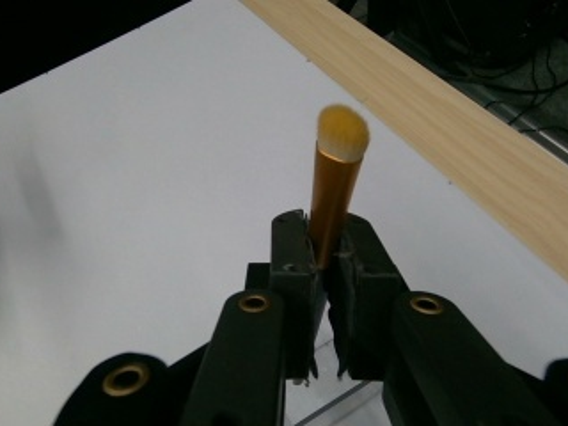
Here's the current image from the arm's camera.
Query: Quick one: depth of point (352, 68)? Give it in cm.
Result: Approximately 42.4 cm
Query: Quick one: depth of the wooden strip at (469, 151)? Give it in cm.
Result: Approximately 34.9 cm
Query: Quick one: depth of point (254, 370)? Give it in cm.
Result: Approximately 5.6 cm
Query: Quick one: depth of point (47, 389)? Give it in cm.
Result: Approximately 26.7 cm
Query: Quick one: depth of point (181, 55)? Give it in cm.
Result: Approximately 44.1 cm
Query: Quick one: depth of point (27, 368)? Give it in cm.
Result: Approximately 27.7 cm
